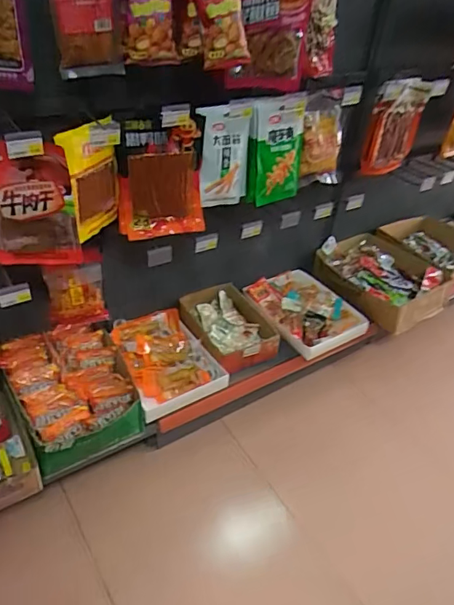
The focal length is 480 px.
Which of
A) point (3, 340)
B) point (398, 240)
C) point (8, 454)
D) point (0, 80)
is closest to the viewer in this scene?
point (0, 80)

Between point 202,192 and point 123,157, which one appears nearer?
point 123,157

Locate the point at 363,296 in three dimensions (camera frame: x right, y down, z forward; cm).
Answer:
(47.0, -2.0, 166.3)

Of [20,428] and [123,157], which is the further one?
[20,428]

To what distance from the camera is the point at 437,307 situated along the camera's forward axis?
1707 mm

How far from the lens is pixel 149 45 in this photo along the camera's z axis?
3.047 ft

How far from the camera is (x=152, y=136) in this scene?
1031mm

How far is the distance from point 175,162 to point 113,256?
304 millimetres

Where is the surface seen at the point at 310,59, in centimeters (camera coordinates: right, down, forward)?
(20.4, -59.2, 118.1)

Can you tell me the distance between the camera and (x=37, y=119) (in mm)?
1005

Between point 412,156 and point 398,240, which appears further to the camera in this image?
point 398,240

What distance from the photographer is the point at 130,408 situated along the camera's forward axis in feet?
3.821

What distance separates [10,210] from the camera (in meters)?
0.960

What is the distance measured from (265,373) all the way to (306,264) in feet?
1.831

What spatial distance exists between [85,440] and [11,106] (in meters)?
0.730

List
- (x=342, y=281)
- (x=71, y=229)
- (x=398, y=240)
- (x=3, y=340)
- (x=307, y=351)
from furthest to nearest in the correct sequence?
(x=398, y=240) > (x=342, y=281) > (x=307, y=351) > (x=3, y=340) > (x=71, y=229)

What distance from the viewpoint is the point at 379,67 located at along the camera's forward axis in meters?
1.476

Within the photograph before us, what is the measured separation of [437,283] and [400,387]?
0.393 m

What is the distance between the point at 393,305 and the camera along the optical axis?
1.639 meters

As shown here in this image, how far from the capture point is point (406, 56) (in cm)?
154.6

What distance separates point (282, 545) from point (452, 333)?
1104 mm

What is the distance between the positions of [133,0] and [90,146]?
0.896 feet

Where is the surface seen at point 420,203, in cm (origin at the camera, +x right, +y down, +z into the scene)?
(73.2, -37.4, 183.5)
